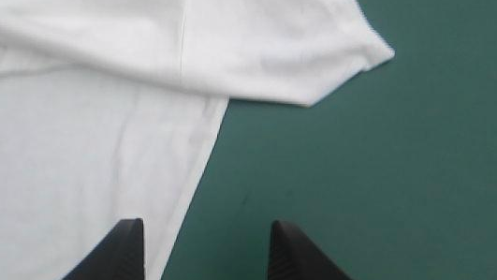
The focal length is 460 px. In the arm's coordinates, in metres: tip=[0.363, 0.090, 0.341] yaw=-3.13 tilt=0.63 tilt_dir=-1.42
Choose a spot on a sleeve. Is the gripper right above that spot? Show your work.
Sleeve: at (277, 33)
Spot straight below the gripper: (232, 254)
Offset right in the picture ~ 0.039 m
Offset up in the picture ~ 0.187 m
Picture right, in the arm's axes = (cos(yaw), sin(yaw)) = (cos(-3.13), sin(-3.13)) = (-1.000, -0.012)
Picture up, in the arm's axes = (-sin(yaw), cos(yaw)) = (0.012, -1.000)
Move = offset right * picture right + offset up * picture up = 0.039 * (-1.000, -0.012) + 0.187 * (0.012, -1.000) = (-0.037, -0.187) m
Goal = tip + move = (0.363, 0.090) + (-0.037, -0.187) = (0.326, -0.097) m
Length of the move = sqrt((-0.037)**2 + (-0.187)**2) = 0.191 m
Lined up (within 0.02 m)? 0.191 >= 0.02, so no
